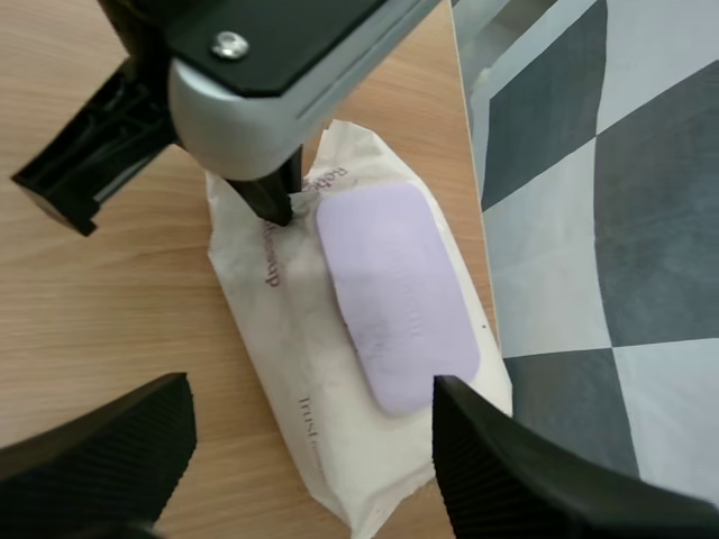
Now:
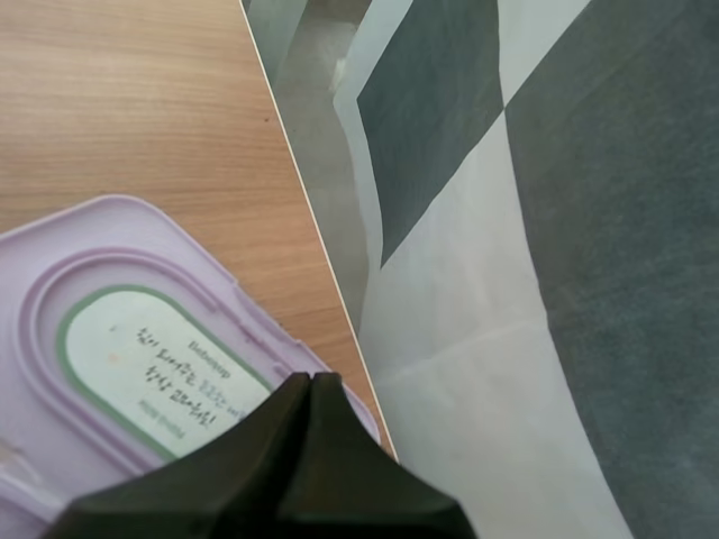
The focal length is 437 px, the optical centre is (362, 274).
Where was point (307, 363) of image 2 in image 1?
[453, 249]
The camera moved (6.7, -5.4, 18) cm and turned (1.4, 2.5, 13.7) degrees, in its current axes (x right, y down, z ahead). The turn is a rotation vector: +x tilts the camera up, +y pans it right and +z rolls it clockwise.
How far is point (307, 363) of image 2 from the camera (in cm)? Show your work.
In image 1: (453, 249)
Lens distortion: small
Corrected for the turn = (453, 249) rotated by (-1.4, -2.5, -13.7) degrees = (426, 241)
Parallax in y = 241 − 363 = -122 px
Pixels from centre = 241 − 274 = -33 px
Depth = (focal length × move down − pixels from centre × move ahead) ÷ parallax = (437 × (-5.4) − (-33) × 18) ÷ (-122) = (-2359.8 − (-594)) ÷ (-122) = -1765.8 ÷ (-122) = 14.5 cm
